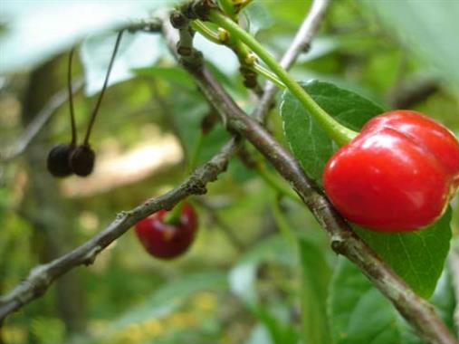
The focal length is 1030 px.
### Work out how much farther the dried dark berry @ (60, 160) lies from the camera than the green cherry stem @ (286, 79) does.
1.9 inches

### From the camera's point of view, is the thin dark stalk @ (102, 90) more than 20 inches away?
No

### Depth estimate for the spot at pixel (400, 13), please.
4.4 inches

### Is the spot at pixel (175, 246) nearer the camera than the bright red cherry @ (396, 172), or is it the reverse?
The bright red cherry @ (396, 172)

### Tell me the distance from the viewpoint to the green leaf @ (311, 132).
6.8 inches

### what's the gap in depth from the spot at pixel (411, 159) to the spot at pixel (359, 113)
1.1 inches

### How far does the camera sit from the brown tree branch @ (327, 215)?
6.1 inches

